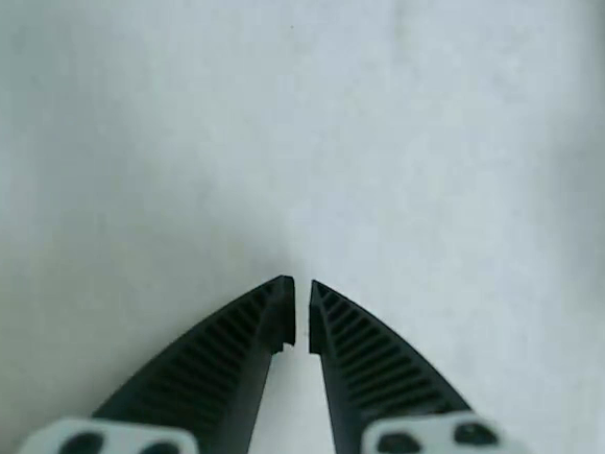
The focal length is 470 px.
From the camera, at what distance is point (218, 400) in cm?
8.7

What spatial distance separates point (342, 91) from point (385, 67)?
0.01 m

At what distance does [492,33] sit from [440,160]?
0.141ft

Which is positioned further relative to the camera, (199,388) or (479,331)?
(479,331)

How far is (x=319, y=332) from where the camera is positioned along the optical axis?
11.3 centimetres

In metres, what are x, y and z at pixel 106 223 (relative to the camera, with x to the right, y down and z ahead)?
(-0.055, -0.001, 0.135)

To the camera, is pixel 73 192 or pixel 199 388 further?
pixel 73 192

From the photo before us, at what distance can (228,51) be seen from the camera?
0.460 feet

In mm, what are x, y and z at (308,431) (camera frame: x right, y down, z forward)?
(2, 57, 131)

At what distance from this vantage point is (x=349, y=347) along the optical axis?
0.331 ft

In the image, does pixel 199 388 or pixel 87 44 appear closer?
pixel 199 388

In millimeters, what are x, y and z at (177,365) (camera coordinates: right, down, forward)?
(-25, 28, 95)

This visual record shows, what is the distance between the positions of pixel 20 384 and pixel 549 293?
0.15 meters

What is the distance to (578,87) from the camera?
0.466 ft

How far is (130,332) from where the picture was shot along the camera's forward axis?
13.3cm

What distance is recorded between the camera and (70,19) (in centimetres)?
14.0

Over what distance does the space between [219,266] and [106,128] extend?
0.167 ft

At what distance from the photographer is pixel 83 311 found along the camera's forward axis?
5.25 inches

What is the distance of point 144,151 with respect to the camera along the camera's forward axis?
0.14 m

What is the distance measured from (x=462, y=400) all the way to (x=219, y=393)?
4.5cm

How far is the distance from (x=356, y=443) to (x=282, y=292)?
1.82 inches
